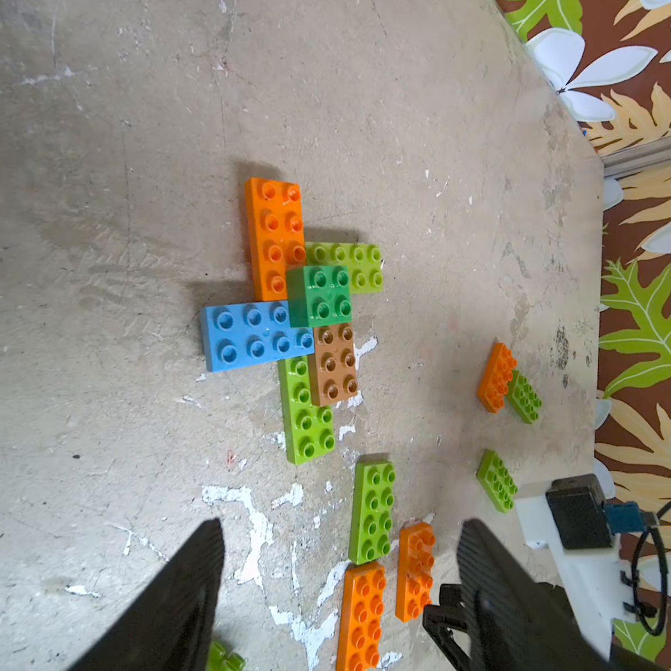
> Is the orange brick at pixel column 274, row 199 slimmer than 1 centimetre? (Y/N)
N
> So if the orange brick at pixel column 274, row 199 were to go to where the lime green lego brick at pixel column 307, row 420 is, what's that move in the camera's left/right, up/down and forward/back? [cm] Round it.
right by 2, down by 12 and forward by 2
